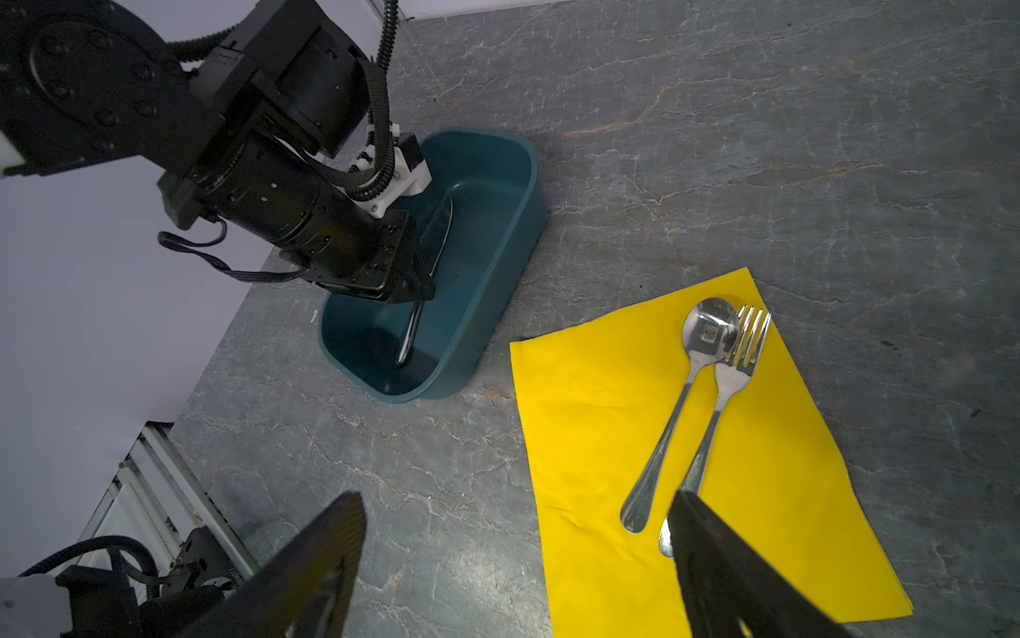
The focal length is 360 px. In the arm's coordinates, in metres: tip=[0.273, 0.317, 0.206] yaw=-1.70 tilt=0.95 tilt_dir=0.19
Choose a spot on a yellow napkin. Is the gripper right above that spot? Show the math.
Yellow napkin: pixel (607, 442)
Where the gripper would land: (620, 487)
Error right in the image: about -0.005 m
Error up in the image: about 0.029 m
Image right, in the arm's axes = (cos(yaw), sin(yaw)) = (cos(-1.70), sin(-1.70)) = (-0.129, -0.992)
Image up, in the arm's axes = (-sin(yaw), cos(yaw)) = (0.992, -0.129)
Move = error right * image right + error up * image up = -0.005 * (-0.129, -0.992) + 0.029 * (0.992, -0.129) = (0.029, 0.001) m
Target = tip + move = (0.273, 0.317) + (0.029, 0.001) = (0.302, 0.318) m
Length of the move = sqrt(0.029^2 + 0.001^2) = 0.029 m
Lined up (within 0.02 m)? 0.029 >= 0.02, so no
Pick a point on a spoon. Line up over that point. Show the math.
Spoon: pixel (676, 420)
Where the gripper would land: (620, 487)
Error right in the image: about 0.045 m
Error up in the image: about 0.040 m
Image right, in the arm's axes = (cos(yaw), sin(yaw)) = (cos(-1.70), sin(-1.70)) = (-0.129, -0.992)
Image up, in the arm's axes = (-sin(yaw), cos(yaw)) = (0.992, -0.129)
Move = error right * image right + error up * image up = 0.045 * (-0.129, -0.992) + 0.040 * (0.992, -0.129) = (0.034, -0.050) m
Target = tip + move = (0.273, 0.317) + (0.034, -0.050) = (0.307, 0.267) m
Length of the move = sqrt(0.034^2 + (-0.050)^2) = 0.060 m
Lined up to begin with (within 0.02 m)? 0.060 >= 0.02, so no
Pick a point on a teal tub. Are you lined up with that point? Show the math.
Teal tub: pixel (513, 265)
Where the gripper would land: (620, 487)
Error right in the image: about -0.064 m
Error up in the image: about 0.163 m
Image right, in the arm's axes = (cos(yaw), sin(yaw)) = (cos(-1.70), sin(-1.70)) = (-0.129, -0.992)
Image up, in the arm's axes = (-sin(yaw), cos(yaw)) = (0.992, -0.129)
Move = error right * image right + error up * image up = -0.064 * (-0.129, -0.992) + 0.163 * (0.992, -0.129) = (0.170, 0.042) m
Target = tip + move = (0.273, 0.317) + (0.170, 0.042) = (0.443, 0.359) m
Length of the move = sqrt(0.170^2 + 0.042^2) = 0.175 m
Lined up (within 0.02 m)? 0.175 >= 0.02, so no
